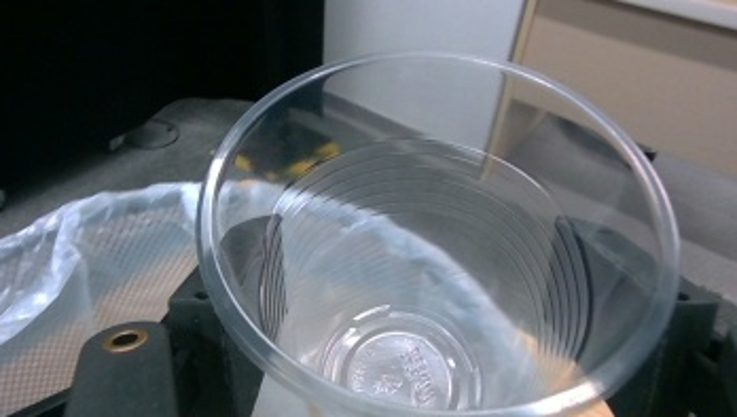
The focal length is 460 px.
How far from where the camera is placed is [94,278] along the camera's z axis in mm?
222

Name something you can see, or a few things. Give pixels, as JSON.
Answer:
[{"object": "clear plastic cup", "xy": [437, 272]}]

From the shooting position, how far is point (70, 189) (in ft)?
5.097

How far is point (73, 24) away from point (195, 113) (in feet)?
1.906

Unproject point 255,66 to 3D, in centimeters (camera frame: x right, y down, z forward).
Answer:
(-38.7, -48.6, 159.1)

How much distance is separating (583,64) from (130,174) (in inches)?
59.21

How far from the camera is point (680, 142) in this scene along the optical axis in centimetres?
123.2

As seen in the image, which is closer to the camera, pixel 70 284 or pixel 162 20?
pixel 70 284

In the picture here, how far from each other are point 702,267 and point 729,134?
1.525 ft

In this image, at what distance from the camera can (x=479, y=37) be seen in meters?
1.425

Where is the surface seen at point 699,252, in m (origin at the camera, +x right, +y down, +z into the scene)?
(1.064, 0.143, 1.445)

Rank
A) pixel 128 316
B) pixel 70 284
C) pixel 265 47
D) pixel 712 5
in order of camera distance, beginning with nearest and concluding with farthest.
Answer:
1. pixel 70 284
2. pixel 128 316
3. pixel 712 5
4. pixel 265 47

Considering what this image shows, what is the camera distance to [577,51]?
50.32 inches

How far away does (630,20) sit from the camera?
1158 mm

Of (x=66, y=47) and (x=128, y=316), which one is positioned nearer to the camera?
(x=128, y=316)

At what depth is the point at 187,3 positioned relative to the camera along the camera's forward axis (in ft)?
5.435

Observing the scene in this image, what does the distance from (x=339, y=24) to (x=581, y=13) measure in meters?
0.869

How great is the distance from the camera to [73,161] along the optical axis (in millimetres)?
1654
